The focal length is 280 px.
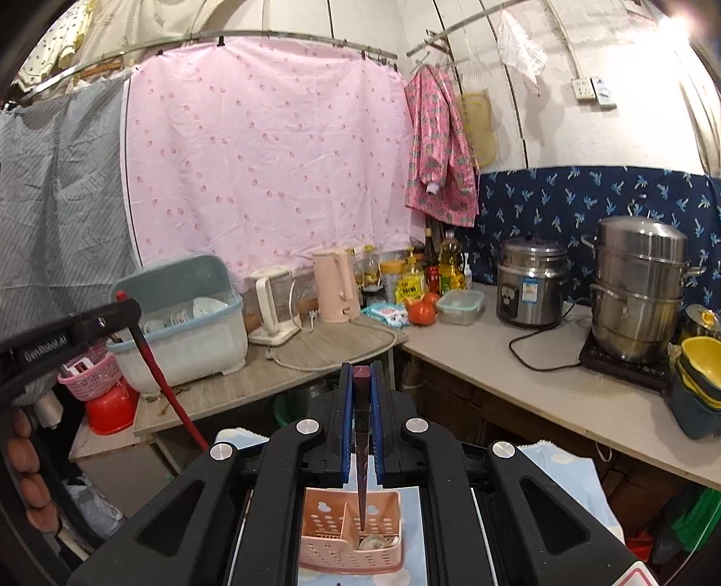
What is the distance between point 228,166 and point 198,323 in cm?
52.2

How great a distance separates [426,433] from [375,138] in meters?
1.239

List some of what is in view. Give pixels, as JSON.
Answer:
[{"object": "dark maroon chopstick", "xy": [361, 446]}]

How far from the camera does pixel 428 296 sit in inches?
38.74

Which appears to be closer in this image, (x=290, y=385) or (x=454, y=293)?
(x=290, y=385)

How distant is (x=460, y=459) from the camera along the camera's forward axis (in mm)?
61

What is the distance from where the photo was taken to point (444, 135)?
954 millimetres

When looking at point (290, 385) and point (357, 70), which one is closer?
point (290, 385)

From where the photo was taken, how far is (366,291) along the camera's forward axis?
1.083m

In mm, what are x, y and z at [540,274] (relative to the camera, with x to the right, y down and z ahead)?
(520, -84, 698)

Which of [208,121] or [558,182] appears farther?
[558,182]

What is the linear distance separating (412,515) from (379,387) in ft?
1.192

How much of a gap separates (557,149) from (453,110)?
463mm

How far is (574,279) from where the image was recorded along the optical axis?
2.755ft

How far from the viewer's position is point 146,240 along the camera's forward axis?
2.209ft

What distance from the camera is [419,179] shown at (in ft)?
3.403

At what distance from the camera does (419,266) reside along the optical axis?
3.457ft

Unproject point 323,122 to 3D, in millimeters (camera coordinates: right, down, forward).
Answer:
(-151, -690, 903)
